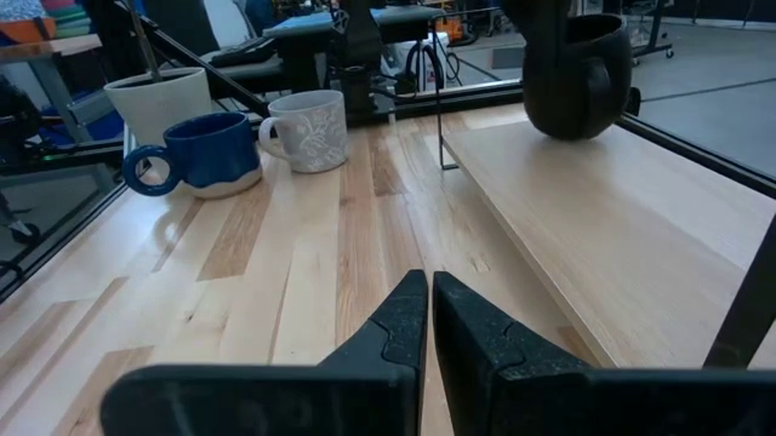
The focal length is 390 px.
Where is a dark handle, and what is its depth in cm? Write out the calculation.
Pixel: (597, 73)
Edges: (596, 57), (597, 124)
Size in pixels = √((597 - 596)² + (124 - 57)²) = 67 px
Physical size ≈ 6.6 cm
Depth = focal length × physical size / size in pixels = 390 × 6.6 / 67 = 38.4 cm
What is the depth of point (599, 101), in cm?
38.9
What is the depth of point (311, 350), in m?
0.28
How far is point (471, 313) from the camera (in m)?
0.08
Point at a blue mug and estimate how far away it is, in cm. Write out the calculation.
Pixel: (209, 155)
Edges: (125, 178), (254, 145)
Size in pixels = √((254 - 125)² + (178 - 145)²) = 133 px
Physical size ≈ 16.9 cm
Depth = focal length × physical size / size in pixels = 390 × 16.9 / 133 = 49.6 cm
